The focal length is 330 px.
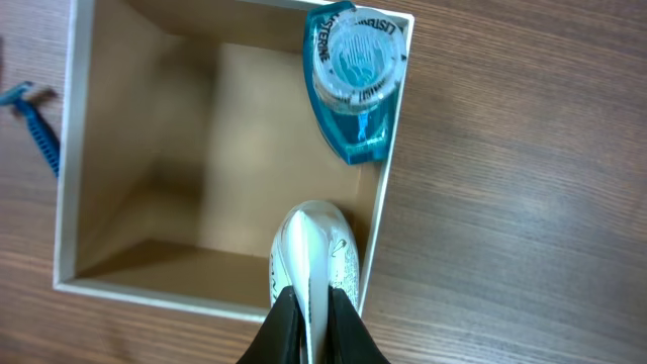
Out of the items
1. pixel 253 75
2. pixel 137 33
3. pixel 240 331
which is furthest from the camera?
pixel 240 331

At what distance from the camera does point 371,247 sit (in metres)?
0.19

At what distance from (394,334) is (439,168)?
15.7 cm

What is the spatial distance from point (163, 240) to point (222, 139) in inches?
4.19

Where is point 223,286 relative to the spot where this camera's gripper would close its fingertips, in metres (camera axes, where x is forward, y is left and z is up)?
(0.133, 0.067, -0.039)

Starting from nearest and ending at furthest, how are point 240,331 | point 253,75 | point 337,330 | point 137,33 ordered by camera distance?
point 337,330, point 137,33, point 253,75, point 240,331

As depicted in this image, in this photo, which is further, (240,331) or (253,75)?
(240,331)

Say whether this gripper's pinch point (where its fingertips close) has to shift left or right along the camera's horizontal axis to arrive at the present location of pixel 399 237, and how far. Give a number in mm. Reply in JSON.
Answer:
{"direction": "right", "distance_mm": 71}

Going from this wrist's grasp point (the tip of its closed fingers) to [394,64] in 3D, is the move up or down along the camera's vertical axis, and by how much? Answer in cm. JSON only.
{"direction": "up", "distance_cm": 7.4}

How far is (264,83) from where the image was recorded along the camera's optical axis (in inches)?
11.03

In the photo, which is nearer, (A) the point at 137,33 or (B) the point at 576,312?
(A) the point at 137,33

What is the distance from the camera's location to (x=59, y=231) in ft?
0.63

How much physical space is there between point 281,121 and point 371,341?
9.43 inches

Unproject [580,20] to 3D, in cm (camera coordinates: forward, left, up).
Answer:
(27.3, -21.8, 13.4)

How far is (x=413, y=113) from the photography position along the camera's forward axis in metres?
0.28

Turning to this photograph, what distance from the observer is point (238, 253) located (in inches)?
11.64

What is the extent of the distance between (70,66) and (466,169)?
293 millimetres

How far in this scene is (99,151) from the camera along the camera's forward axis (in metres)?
0.21

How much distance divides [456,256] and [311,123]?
175 millimetres

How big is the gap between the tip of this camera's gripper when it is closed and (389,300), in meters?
0.23

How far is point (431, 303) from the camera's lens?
0.980ft

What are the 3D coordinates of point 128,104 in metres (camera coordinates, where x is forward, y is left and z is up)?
(0.238, 0.140, 0.056)

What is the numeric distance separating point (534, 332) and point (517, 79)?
23.0cm

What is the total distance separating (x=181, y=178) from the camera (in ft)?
0.95

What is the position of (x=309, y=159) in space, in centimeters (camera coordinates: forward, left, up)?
(28.6, 0.9, 1.9)

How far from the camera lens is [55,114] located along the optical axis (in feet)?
0.94

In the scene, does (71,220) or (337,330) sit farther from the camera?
(71,220)
